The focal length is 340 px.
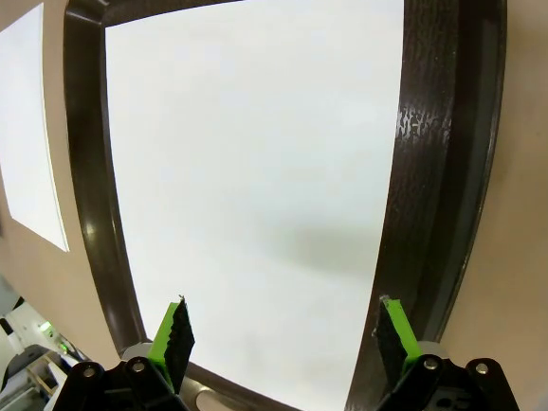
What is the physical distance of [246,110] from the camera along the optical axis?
0.609 ft

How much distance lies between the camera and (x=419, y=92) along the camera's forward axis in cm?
13.9

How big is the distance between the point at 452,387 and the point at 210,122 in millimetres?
182

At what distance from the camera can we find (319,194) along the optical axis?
0.594ft

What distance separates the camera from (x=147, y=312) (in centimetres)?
30.6

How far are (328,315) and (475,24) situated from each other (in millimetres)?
180

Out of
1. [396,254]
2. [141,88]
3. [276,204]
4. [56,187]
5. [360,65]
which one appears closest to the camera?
[360,65]

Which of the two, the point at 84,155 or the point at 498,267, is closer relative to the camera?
the point at 498,267

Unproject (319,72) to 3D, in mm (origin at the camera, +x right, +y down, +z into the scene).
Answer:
(22, -66, 159)

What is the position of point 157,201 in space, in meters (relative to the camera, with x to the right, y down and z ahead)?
(-0.086, -0.003, 0.245)

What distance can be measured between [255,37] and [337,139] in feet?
0.232

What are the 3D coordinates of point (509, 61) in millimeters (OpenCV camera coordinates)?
(106, -66, 118)

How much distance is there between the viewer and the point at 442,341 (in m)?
0.178

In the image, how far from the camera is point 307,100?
0.548 ft

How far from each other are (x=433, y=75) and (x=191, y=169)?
15.6 centimetres

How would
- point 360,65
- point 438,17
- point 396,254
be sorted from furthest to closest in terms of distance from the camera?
point 396,254 → point 360,65 → point 438,17

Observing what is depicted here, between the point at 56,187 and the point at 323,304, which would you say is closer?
the point at 323,304

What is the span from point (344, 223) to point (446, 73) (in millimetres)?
92

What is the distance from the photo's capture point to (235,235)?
8.60 inches

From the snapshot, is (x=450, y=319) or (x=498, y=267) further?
(x=450, y=319)

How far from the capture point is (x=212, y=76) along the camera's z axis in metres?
0.189

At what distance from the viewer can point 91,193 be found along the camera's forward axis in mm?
265

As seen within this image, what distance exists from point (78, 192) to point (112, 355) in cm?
27.9
